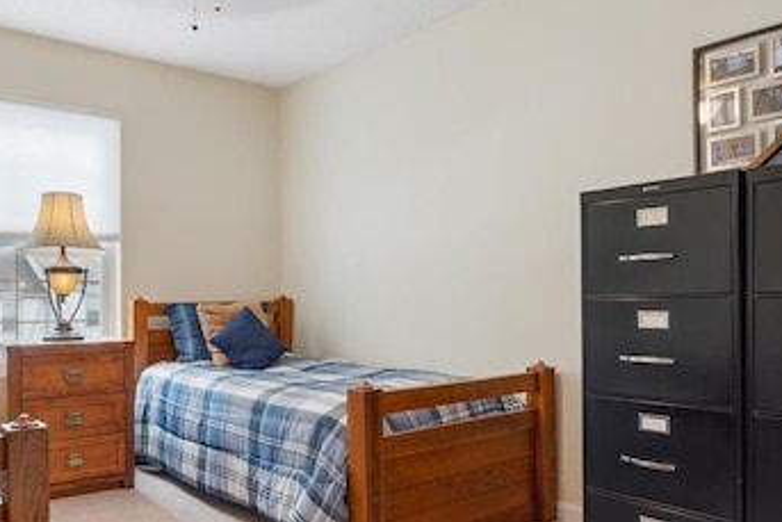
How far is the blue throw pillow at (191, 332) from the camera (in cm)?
406.6
